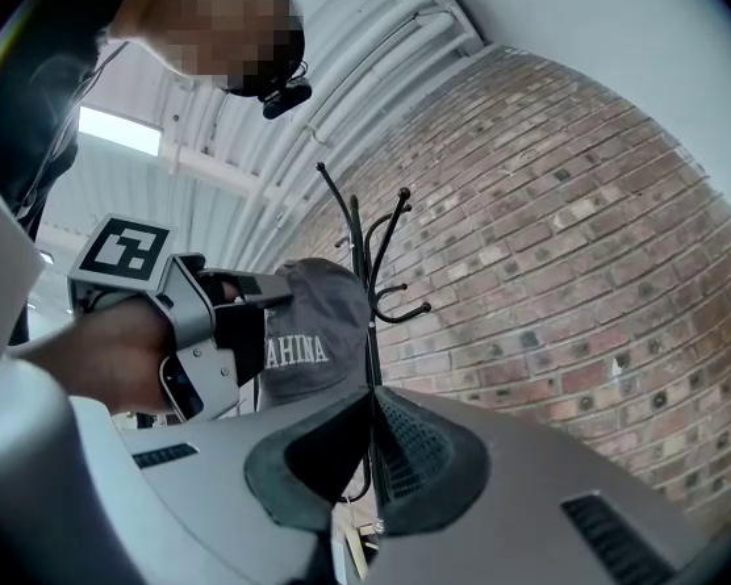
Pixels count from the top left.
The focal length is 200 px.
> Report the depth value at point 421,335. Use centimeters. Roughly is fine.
58 centimeters
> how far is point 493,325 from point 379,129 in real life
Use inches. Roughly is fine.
50 inches
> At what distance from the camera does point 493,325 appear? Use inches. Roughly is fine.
17 inches
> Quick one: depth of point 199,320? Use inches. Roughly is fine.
4 inches
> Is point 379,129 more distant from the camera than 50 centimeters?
yes
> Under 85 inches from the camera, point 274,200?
yes
